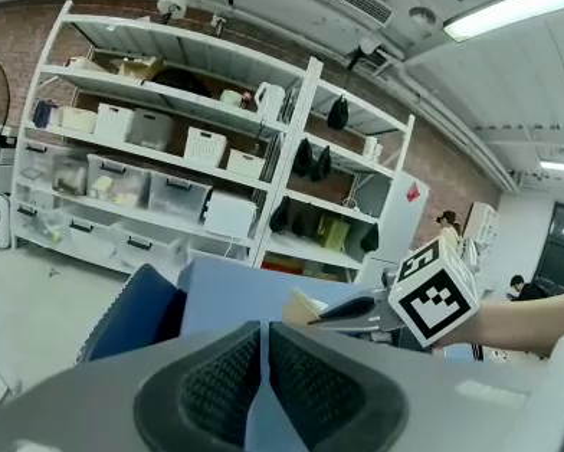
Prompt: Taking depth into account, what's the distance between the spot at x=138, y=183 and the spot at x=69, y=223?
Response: approx. 0.58 m

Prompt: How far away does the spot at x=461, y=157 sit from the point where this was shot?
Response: approx. 2.74 m

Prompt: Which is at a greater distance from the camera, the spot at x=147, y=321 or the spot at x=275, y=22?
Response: the spot at x=275, y=22

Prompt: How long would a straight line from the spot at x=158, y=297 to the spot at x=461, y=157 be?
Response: approx. 3.96 m

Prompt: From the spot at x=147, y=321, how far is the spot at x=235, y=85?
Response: approx. 2.00 m

